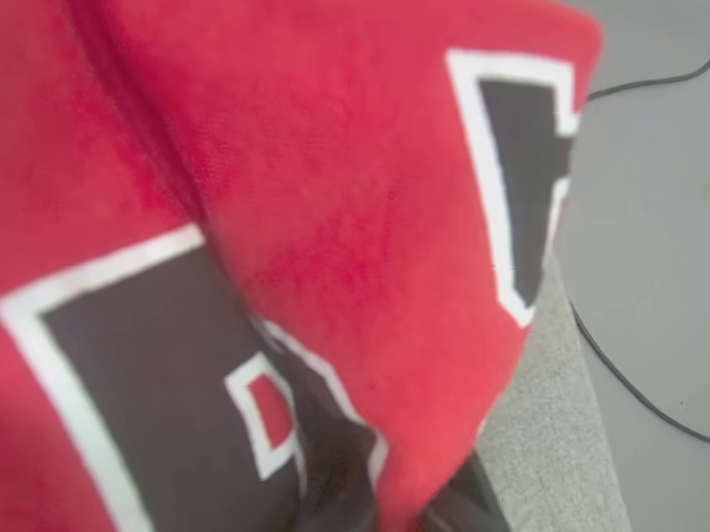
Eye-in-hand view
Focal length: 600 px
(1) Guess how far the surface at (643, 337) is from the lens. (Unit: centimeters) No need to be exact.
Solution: about 62 cm
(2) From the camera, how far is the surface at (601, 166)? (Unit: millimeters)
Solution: about 668 mm
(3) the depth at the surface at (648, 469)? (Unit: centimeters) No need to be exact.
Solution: about 60 cm
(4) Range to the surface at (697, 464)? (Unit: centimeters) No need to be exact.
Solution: about 62 cm
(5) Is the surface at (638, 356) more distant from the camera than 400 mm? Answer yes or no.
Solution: yes
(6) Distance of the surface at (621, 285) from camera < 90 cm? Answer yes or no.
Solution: yes
